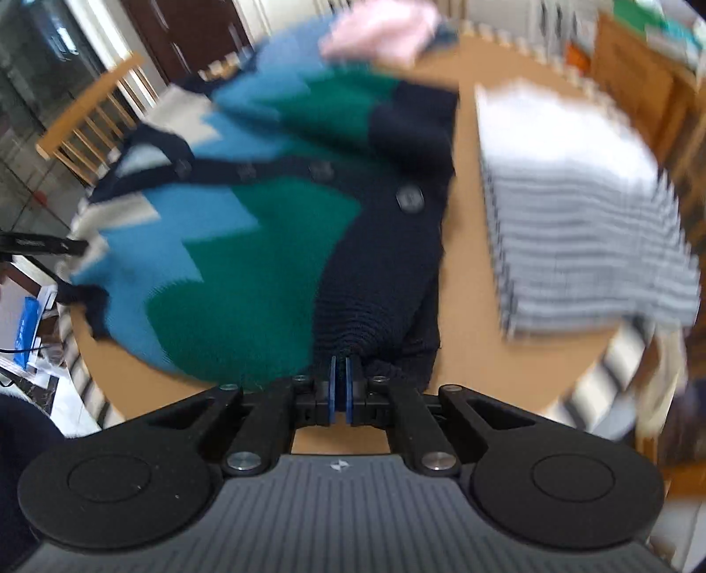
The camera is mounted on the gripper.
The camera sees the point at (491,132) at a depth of 26.4cm.
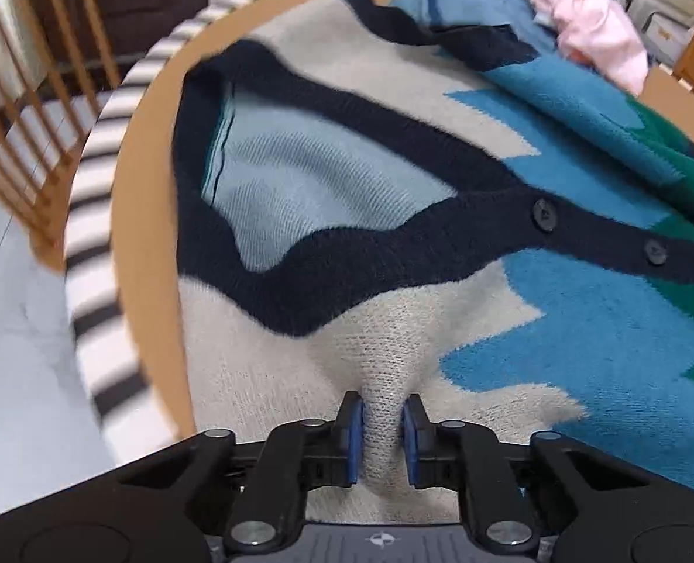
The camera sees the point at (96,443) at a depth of 85.0cm.
